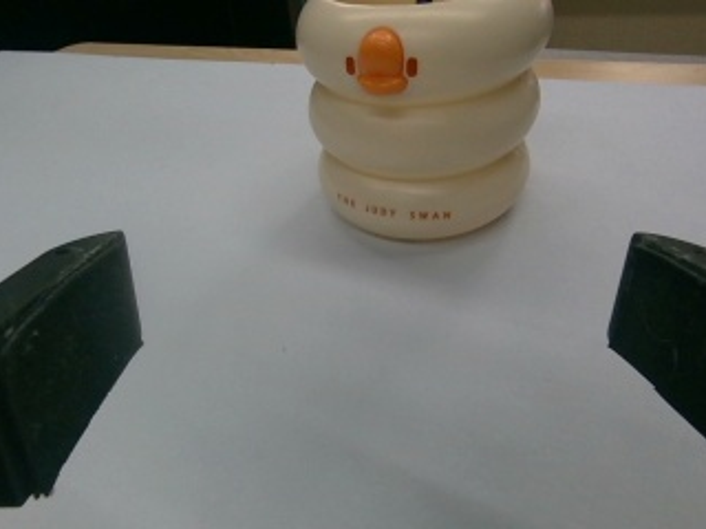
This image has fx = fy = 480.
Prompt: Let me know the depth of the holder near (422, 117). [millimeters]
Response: It's 182mm away.

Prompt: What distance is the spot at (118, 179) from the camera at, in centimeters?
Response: Approximately 29.7cm.

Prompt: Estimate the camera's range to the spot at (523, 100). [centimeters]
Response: The spot at (523, 100) sits about 18.9cm away.

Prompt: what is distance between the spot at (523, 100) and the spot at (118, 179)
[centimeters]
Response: That's roughly 24.0cm.

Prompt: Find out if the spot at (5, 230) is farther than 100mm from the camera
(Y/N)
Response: Y

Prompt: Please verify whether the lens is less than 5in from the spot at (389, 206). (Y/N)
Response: N

